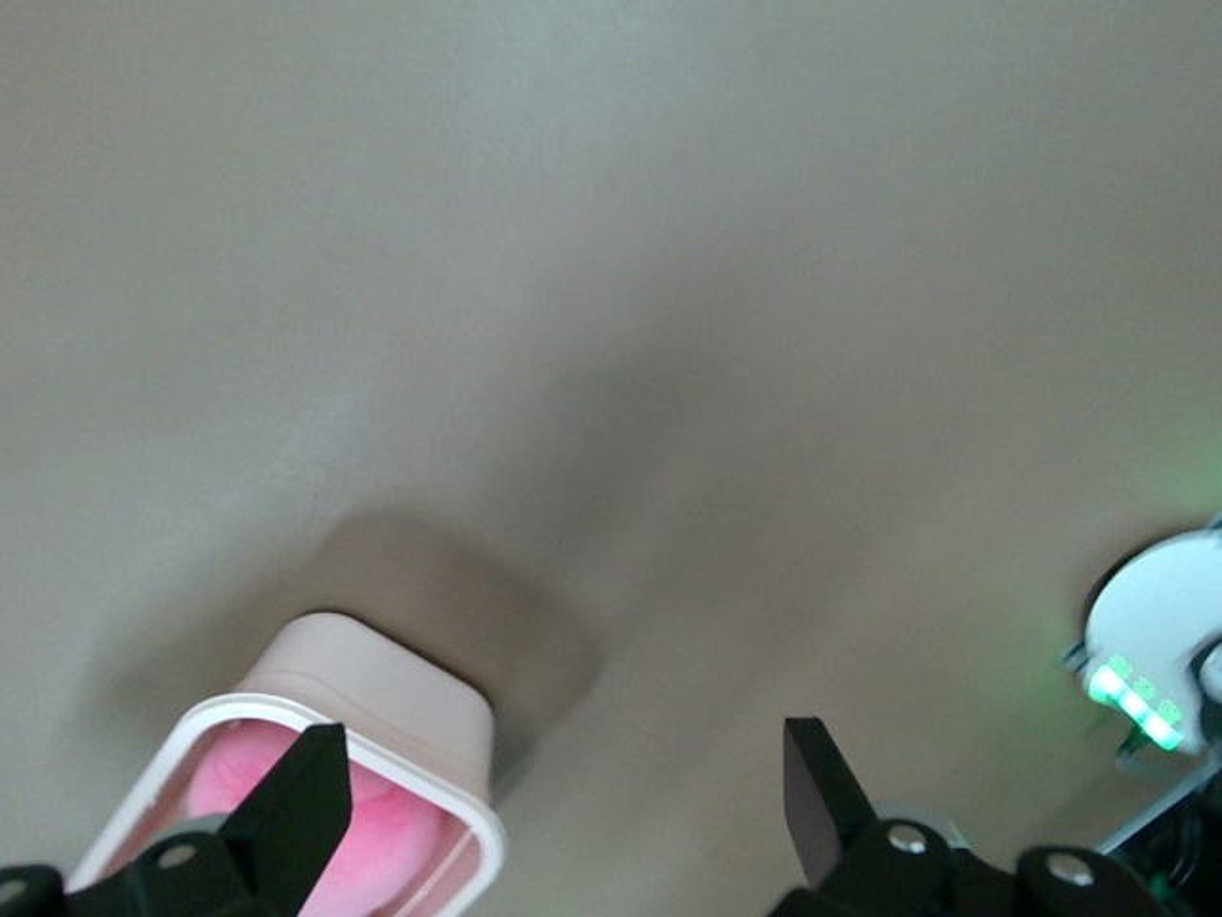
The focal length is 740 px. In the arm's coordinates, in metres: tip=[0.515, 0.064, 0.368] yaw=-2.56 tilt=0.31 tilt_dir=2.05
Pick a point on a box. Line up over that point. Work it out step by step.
Box: pixel (363, 738)
Spot straight below the gripper: (610, 325)
Error right in the image ≈ -0.160 m
Error up in the image ≈ -0.236 m
Image right, in the arm's axes = (cos(yaw), sin(yaw)) = (cos(-2.56), sin(-2.56)) = (-0.836, -0.549)
Image up, in the arm's axes = (-sin(yaw), cos(yaw)) = (0.549, -0.836)
Move = error right × image right + error up × image up = -0.160 × (-0.836, -0.549) + (-0.236) × (0.549, -0.836) = (0.004, 0.285) m
Goal = tip + move = (0.515, 0.064) + (0.004, 0.285) = (0.519, 0.349) m
Length of the move = √(0.004² + 0.285²) = 0.285 m
Already lined up (within 0.02 m)? 0.285 ≥ 0.02, so no
